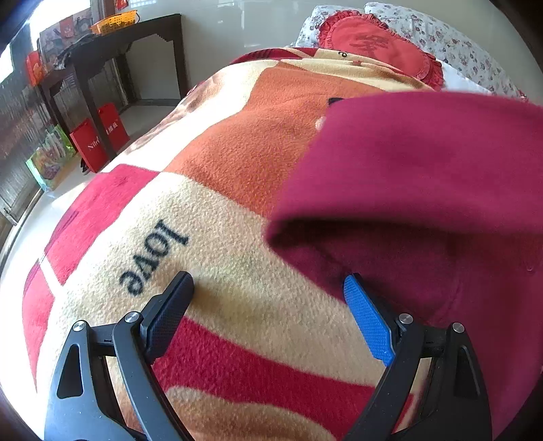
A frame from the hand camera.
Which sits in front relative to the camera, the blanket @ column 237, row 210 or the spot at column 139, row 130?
The blanket @ column 237, row 210.
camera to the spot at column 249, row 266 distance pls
~12.4 cm.
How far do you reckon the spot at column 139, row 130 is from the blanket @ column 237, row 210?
~163.3 cm.
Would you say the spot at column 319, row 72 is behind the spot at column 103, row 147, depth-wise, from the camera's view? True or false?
False.
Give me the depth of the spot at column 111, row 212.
~13.5 cm.
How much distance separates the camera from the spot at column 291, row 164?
~16.1 cm.
